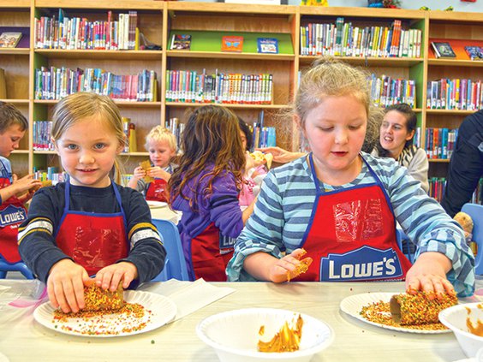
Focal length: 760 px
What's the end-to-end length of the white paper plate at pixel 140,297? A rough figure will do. 0.2 m
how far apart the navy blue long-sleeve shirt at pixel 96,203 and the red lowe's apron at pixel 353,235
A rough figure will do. 0.5 m
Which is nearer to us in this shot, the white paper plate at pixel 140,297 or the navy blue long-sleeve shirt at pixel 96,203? the white paper plate
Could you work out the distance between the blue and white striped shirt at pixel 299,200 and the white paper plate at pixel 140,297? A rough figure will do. 0.4 m
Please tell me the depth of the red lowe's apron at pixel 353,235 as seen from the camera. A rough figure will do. 1.5 m
